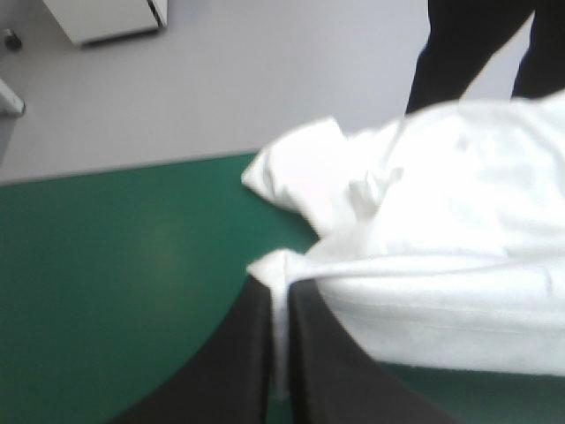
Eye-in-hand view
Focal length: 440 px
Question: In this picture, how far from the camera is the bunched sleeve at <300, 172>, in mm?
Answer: Around 413 mm.

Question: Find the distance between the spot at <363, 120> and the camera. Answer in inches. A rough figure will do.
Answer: Around 61 in.

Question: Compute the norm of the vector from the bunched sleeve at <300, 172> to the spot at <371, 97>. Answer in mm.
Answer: Around 1278 mm.

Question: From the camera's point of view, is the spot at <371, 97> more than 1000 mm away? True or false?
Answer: True.

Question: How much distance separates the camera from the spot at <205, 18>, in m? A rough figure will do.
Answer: Around 2.07 m.

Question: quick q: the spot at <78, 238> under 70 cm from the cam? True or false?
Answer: True.

